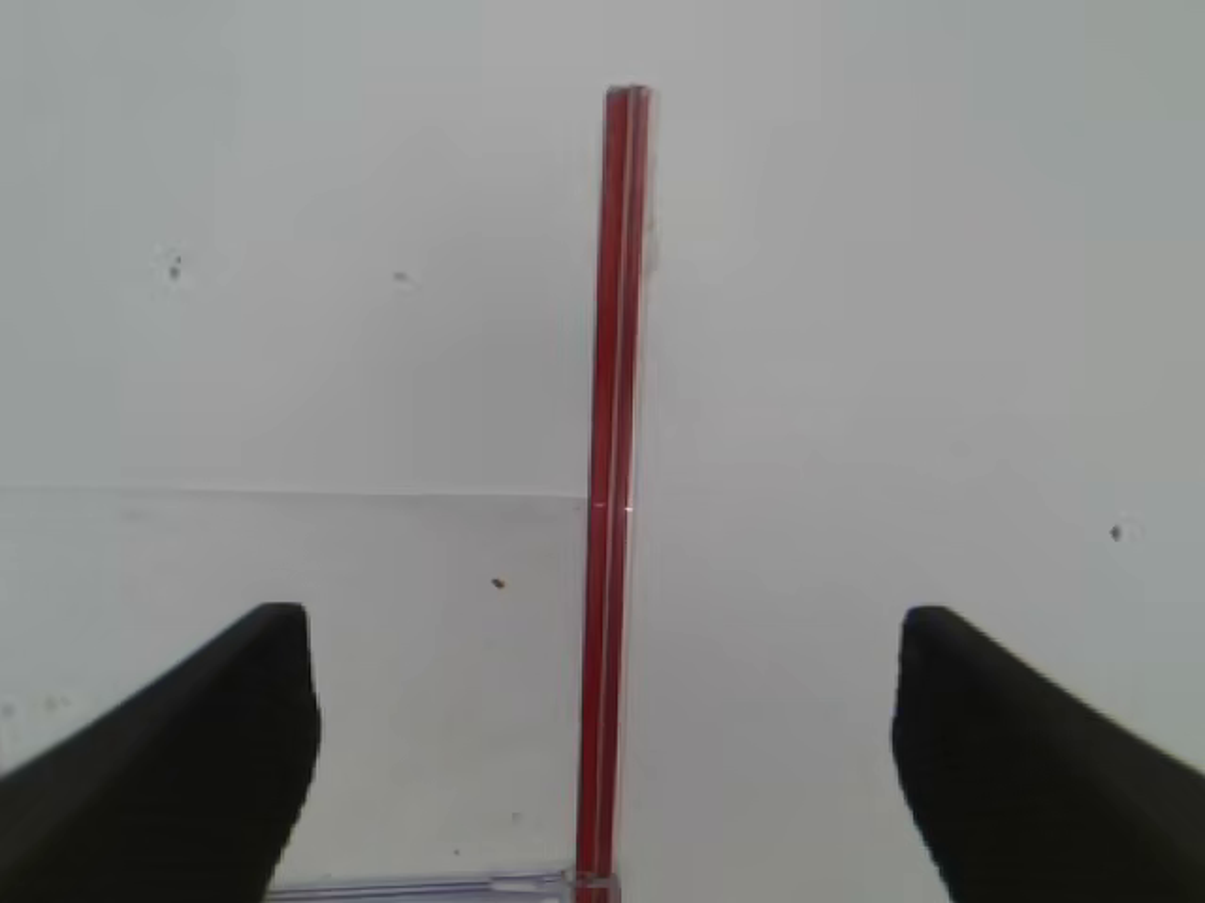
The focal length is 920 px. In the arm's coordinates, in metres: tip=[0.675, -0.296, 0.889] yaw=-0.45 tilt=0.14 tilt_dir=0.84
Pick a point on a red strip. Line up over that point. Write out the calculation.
Red strip: pixel (614, 469)
Where the gripper would land: (584, 442)
Offset right in the picture ~ 0.008 m
Offset up in the picture ~ -0.007 m
Picture right, in the arm's axes = (cos(yaw), sin(yaw)) = (cos(-0.45), sin(-0.45)) = (0.900, -0.435)
Picture up, in the arm's axes = (-sin(yaw), cos(yaw)) = (0.435, 0.900)
Move = offset right * picture right + offset up * picture up = 0.008 * (0.900, -0.435) + (-0.007) * (0.435, 0.900) = (0.004, -0.010) m
New position = tip + move = (0.675, -0.296) + (0.004, -0.010) = (0.679, -0.306) m
Length of the move = sqrt(0.004**2 + (-0.010)**2) = 0.011 m
Lined up to begin with (within 0.02 m)? 0.011 < 0.02, so yes
